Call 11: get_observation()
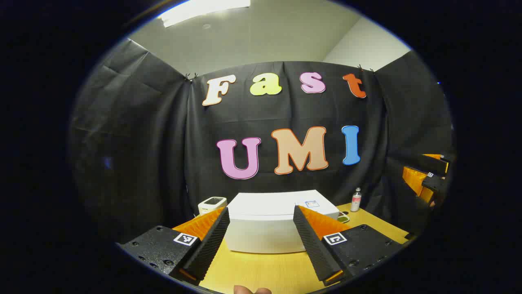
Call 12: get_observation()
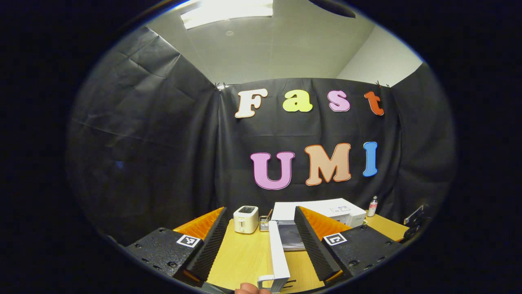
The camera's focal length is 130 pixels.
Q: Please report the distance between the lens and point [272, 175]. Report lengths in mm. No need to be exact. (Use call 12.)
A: From the lens, point [272, 175] is about 847 millimeters away.
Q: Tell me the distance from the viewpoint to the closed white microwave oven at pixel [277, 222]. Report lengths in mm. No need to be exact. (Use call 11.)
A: Along the camera's viewing axis, the closed white microwave oven at pixel [277, 222] is 324 millimeters out.
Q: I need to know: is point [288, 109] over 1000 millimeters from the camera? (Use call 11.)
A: No
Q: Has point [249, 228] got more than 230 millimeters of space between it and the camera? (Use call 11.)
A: Yes
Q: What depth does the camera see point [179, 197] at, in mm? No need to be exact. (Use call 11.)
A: The distance from the camera to point [179, 197] is 715 millimeters.
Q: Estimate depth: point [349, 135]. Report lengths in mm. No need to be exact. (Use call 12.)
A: In camera coordinates, point [349, 135] has a depth of 779 millimeters.
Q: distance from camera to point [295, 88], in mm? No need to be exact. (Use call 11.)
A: The camera sees point [295, 88] at a depth of 800 millimeters.
